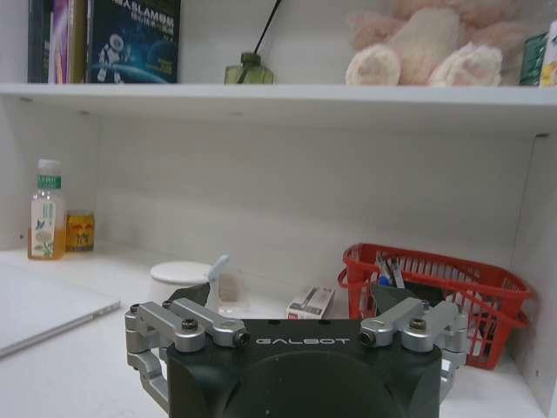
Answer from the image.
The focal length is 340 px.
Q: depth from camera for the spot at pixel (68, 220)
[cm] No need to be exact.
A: 74 cm.
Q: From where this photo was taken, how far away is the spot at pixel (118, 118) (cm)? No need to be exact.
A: 87 cm.
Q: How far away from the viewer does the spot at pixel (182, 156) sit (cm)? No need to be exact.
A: 80 cm.
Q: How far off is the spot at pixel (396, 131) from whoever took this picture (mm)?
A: 608 mm.
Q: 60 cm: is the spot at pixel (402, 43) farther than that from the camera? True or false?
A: False.
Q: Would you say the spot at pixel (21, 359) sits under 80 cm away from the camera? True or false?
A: True.
